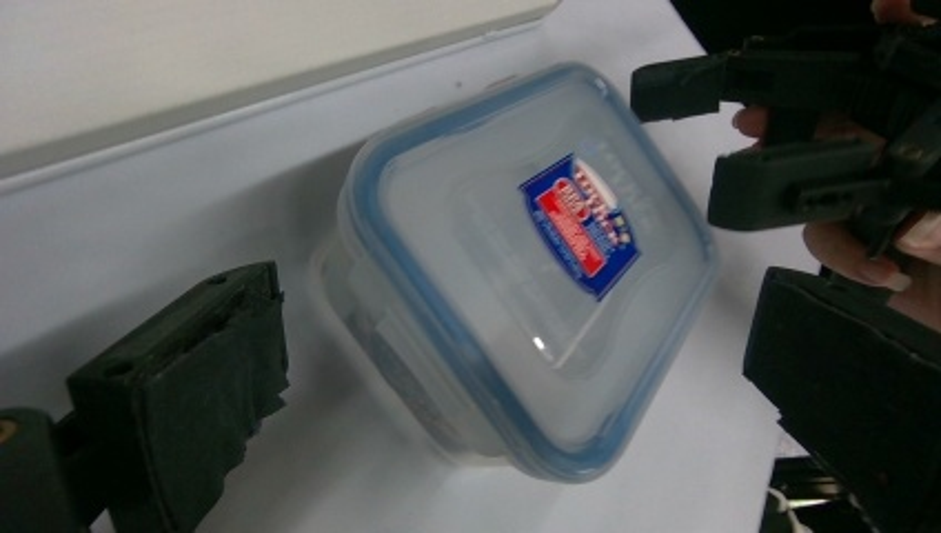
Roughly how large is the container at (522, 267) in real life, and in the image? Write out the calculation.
Physical span: about 9.3 cm
Edges: (418, 119), (635, 430)
Apparent span = sqrt((635 - 418)^2 + (430 - 119)^2) = 379 px
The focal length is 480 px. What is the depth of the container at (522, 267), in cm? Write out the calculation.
Distance = focal length * physical span / apparent span = 480 * 9.3 / 379 = 11.8 cm
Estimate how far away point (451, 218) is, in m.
0.110
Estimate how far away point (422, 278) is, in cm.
10.0
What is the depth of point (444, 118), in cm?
12.1
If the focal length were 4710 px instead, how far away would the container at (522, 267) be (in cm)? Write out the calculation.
Distance = focal length * physical span / apparent span = 4710 * 9.3 / 379 = 115.6 cm
